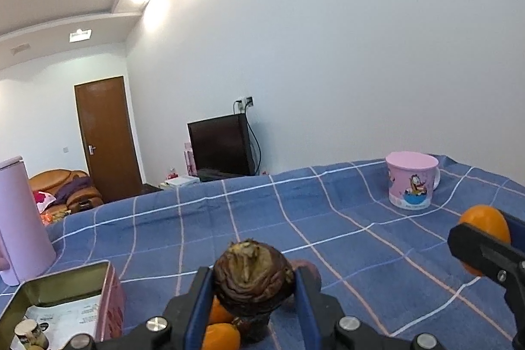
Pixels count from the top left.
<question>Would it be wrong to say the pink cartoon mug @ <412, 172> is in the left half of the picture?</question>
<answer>Yes</answer>
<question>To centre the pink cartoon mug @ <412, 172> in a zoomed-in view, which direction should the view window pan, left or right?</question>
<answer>Right</answer>
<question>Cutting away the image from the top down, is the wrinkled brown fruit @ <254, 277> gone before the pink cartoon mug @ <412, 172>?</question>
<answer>No</answer>
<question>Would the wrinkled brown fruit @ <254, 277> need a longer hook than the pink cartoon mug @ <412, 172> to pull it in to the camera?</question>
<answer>No</answer>
